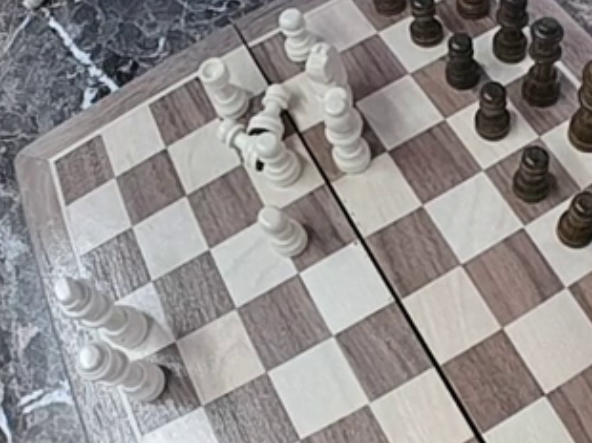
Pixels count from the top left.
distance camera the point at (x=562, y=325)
Maybe 9.1 in.

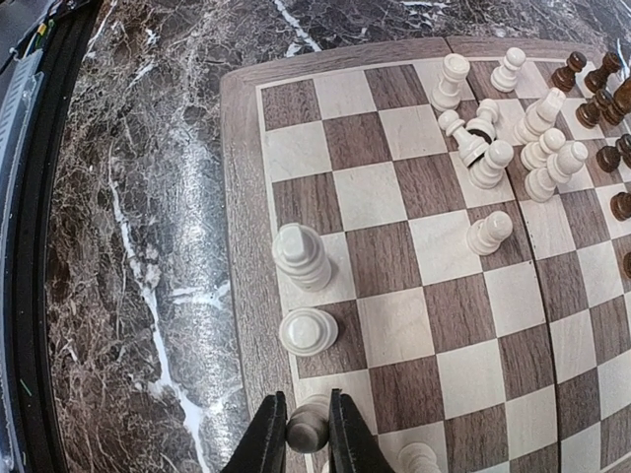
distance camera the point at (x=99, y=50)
Maybe 10.0 in.

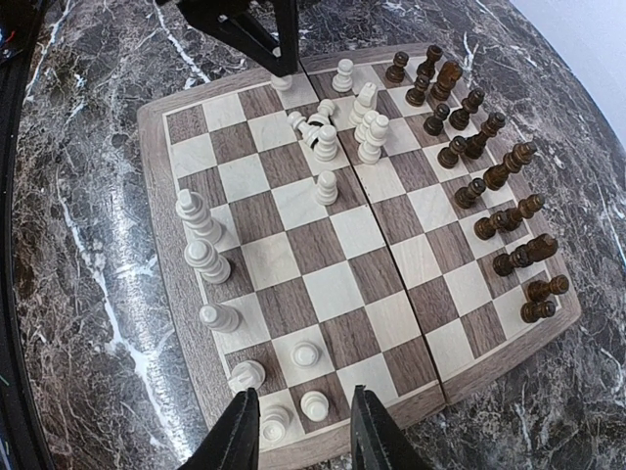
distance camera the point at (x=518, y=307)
Maybe 8.0 in.

